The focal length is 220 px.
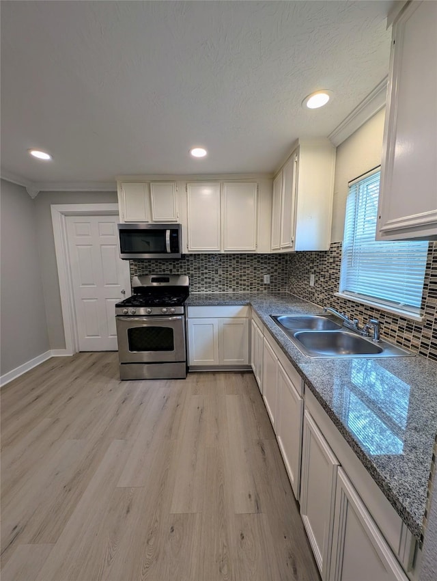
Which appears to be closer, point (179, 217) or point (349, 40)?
point (349, 40)

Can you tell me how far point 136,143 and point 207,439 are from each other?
8.27ft

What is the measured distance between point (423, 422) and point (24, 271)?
3908 mm

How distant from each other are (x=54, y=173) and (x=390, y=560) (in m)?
3.75

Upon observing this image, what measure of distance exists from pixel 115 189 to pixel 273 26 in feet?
8.64

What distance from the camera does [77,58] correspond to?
1099 millimetres

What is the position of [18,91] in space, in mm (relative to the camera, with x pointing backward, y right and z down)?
(-1311, -1187, -1175)

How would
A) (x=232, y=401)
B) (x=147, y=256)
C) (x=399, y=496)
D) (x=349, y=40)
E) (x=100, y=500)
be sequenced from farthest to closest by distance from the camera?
(x=147, y=256) → (x=232, y=401) → (x=100, y=500) → (x=349, y=40) → (x=399, y=496)

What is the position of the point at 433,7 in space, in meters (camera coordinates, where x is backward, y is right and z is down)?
(-0.75, 0.73, -0.96)

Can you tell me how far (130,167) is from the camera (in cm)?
244

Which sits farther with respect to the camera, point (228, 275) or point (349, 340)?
point (228, 275)

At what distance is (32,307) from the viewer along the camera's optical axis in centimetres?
300

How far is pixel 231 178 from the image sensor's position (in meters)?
2.69

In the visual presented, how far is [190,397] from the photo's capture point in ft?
7.38

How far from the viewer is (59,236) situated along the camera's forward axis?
3.12 metres

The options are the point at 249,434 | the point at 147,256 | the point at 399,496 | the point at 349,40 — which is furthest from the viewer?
the point at 147,256

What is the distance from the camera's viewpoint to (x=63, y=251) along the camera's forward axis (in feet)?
10.4

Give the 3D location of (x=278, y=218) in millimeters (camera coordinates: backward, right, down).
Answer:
(-2514, 679, -818)

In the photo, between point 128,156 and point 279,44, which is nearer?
point 279,44

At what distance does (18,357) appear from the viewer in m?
2.78

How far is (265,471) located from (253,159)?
106 inches

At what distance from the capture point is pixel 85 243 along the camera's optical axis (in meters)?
3.21

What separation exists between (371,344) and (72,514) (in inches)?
78.0
